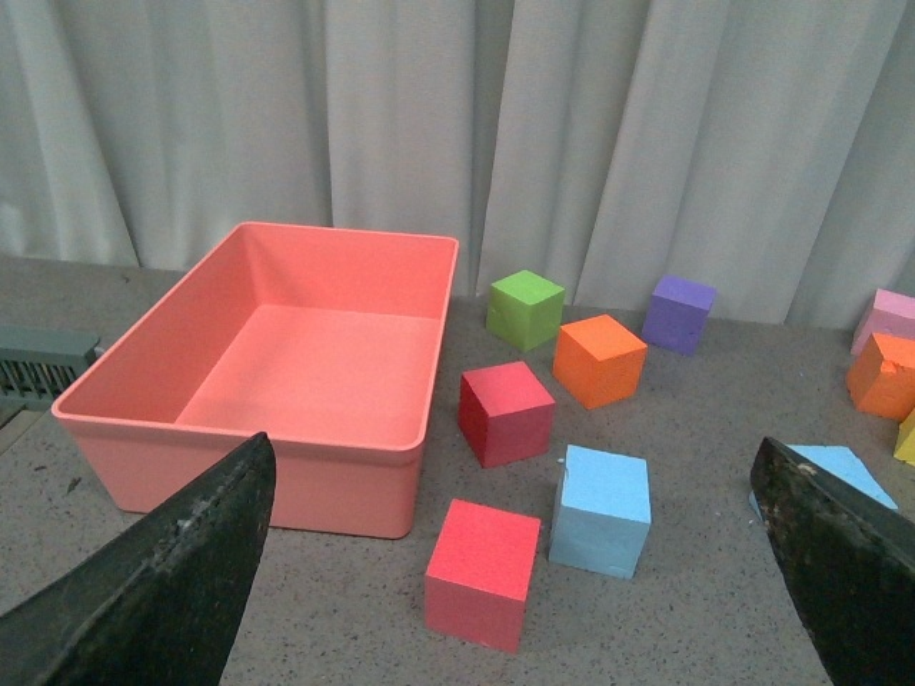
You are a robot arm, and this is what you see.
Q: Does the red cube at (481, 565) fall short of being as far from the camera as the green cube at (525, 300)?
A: yes
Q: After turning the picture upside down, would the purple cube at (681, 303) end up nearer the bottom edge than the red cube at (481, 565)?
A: yes
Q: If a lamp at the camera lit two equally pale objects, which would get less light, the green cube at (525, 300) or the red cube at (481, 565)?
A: the green cube
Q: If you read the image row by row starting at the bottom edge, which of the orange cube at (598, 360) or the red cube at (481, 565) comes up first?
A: the red cube
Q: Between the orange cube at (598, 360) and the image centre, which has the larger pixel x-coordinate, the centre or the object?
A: the object
